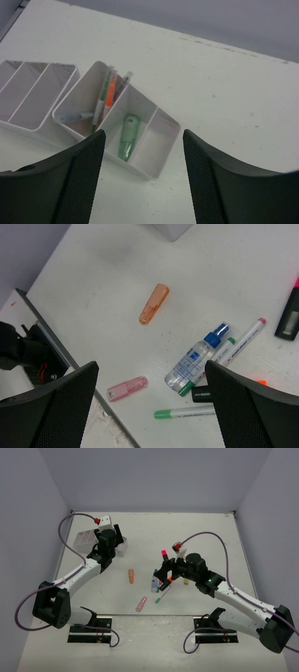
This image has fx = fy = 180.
Question: Please report the distance between the lens and the point at (x=172, y=41).
Answer: About 0.440 metres.

Question: How much deeper does the point at (x=136, y=17) sit in the image than the point at (x=184, y=192)?
Answer: Around 0.160 metres, I think.

Question: Based on this photo, what's the distance between the green highlighter at (x=127, y=137) and the white containers at (x=161, y=122)?
Answer: I'd say 0.071 metres.

Question: Between the point at (x=136, y=17) and the point at (x=24, y=35), what's the distance?
Answer: Approximately 0.262 metres.

Question: At what distance from the camera does the white containers at (x=161, y=122) appear?
Answer: Roughly 0.293 metres.

